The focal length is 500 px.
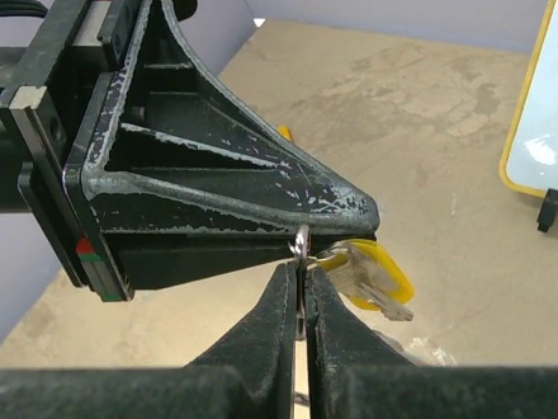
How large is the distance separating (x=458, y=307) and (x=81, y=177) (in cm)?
37.8

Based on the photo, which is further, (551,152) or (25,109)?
(551,152)

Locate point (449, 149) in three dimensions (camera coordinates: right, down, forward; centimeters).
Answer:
(18.3, -6.4, 52.7)

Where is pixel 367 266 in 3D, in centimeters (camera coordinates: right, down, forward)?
(3.0, 1.9, 17.0)

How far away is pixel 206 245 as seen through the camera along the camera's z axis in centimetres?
15.5

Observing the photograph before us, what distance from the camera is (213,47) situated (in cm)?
79.6

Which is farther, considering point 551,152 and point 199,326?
point 199,326

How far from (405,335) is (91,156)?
36.6 cm

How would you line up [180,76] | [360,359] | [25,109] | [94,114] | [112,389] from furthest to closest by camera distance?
[180,76] > [94,114] > [25,109] > [360,359] > [112,389]

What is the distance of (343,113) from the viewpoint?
62.0 centimetres

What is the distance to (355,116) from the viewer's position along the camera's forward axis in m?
0.61

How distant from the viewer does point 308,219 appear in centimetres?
14.6

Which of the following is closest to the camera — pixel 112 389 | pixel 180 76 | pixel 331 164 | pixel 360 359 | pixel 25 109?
pixel 112 389

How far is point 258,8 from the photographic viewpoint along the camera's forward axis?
0.81 meters

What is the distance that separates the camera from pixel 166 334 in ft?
1.78

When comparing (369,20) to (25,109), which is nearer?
(25,109)

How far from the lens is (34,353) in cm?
61.0

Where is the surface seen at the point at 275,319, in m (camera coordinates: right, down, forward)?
(-0.001, 0.022, 0.101)

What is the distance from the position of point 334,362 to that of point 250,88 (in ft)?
2.22

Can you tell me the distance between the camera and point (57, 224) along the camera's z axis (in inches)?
5.69

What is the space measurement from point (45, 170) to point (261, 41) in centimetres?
68.9

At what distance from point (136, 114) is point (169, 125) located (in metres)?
0.01

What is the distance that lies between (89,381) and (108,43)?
0.14 meters
